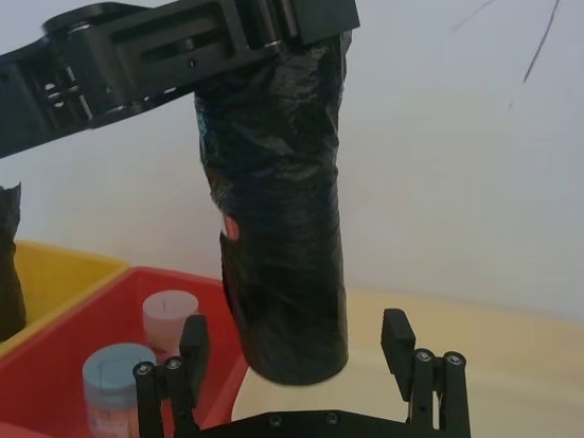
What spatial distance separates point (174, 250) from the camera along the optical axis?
0.516m

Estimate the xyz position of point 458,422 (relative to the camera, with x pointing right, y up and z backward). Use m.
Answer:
(0.050, -0.061, -0.125)

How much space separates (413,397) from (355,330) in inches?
11.45

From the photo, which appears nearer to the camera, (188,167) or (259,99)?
(259,99)

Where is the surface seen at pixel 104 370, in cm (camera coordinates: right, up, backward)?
(-12.5, -10.1, -26.8)

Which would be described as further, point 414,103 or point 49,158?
point 49,158

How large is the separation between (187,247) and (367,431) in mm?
430

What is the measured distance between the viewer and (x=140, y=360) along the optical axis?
27.8cm

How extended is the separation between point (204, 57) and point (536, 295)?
1.378 feet

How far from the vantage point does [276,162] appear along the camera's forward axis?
0.135 metres

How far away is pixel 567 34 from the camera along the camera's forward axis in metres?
0.335

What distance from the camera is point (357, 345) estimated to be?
0.422m

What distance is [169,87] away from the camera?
4.38 inches

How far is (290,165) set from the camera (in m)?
0.135

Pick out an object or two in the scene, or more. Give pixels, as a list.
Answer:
- garbage bag (281, 240)

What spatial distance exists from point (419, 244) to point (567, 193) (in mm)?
135

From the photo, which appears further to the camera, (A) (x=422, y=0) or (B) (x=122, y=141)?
(B) (x=122, y=141)

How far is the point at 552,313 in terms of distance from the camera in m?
0.416
